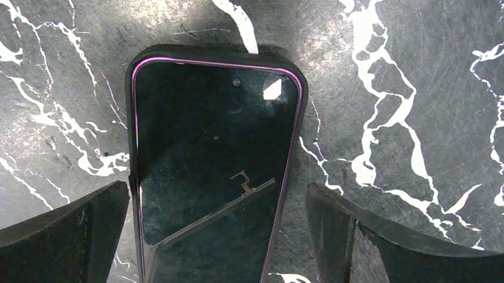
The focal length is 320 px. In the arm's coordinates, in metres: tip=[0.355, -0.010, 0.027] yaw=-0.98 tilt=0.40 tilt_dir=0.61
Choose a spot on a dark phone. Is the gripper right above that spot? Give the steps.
Dark phone: at (213, 178)
Spot straight below the gripper: (215, 185)
Offset right in the image ≈ -0.001 m
Offset up in the image ≈ 0.004 m
Image right, in the arm's axes = (cos(yaw), sin(yaw)) = (cos(-0.98), sin(-0.98)) = (0.557, -0.830)
Image up, in the arm's axes = (-sin(yaw), cos(yaw)) = (0.830, 0.557)
Move = offset right * image right + offset up * image up = -0.001 * (0.557, -0.830) + 0.004 * (0.830, 0.557) = (0.003, 0.003) m
Goal = tip + move = (0.355, -0.010) + (0.003, 0.003) = (0.358, -0.007) m
Distance to move = sqrt(0.003^2 + 0.003^2) = 0.004 m
Lined up (within 0.02 m)? 0.004 < 0.02, so yes
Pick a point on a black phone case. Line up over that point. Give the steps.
Black phone case: at (213, 54)
Spot straight below the gripper: (215, 185)
Offset right in the image ≈ 0.000 m
Offset up in the image ≈ 0.061 m
Image right, in the arm's axes = (cos(yaw), sin(yaw)) = (cos(-0.98), sin(-0.98)) = (0.557, -0.830)
Image up, in the arm's axes = (-sin(yaw), cos(yaw)) = (0.830, 0.557)
Move = offset right * image right + offset up * image up = 0.000 * (0.557, -0.830) + 0.061 * (0.830, 0.557) = (0.051, 0.034) m
Goal = tip + move = (0.355, -0.010) + (0.051, 0.034) = (0.406, 0.024) m
Distance to move = sqrt(0.051^2 + 0.034^2) = 0.061 m
Already lined up (within 0.02 m)? 0.061 >= 0.02, so no
